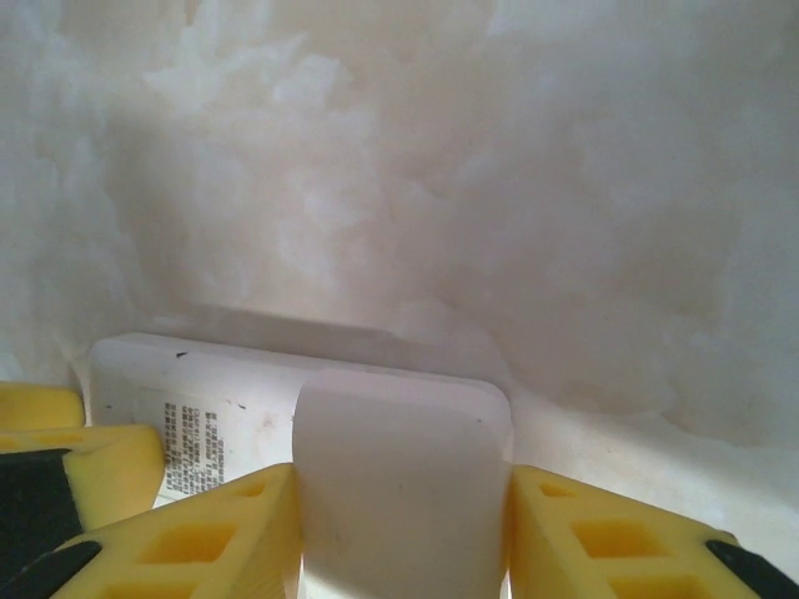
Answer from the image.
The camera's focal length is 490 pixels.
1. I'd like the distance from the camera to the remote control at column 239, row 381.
I'd say 12.7 centimetres.
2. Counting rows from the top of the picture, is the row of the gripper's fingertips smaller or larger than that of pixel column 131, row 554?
The row number is smaller for the gripper's fingertips.
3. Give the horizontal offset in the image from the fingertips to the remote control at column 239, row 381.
Just about 4.2 centimetres to the left.
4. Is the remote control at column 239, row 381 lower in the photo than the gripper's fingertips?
No.
